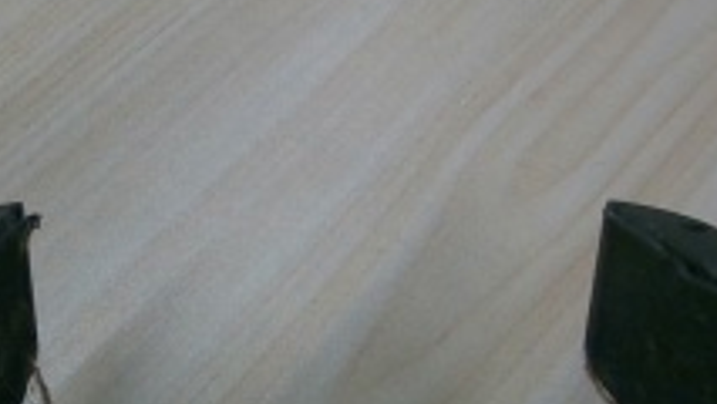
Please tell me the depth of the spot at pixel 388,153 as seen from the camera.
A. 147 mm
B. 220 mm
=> A
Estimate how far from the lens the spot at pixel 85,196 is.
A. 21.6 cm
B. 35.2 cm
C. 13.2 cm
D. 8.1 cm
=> C
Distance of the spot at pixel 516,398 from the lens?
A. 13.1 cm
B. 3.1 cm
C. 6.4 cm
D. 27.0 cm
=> A
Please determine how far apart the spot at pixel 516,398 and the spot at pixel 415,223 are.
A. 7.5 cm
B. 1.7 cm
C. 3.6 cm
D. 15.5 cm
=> C
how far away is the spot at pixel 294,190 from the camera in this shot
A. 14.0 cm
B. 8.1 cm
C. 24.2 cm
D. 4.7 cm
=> A
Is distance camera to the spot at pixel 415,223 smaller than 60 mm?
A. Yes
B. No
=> B
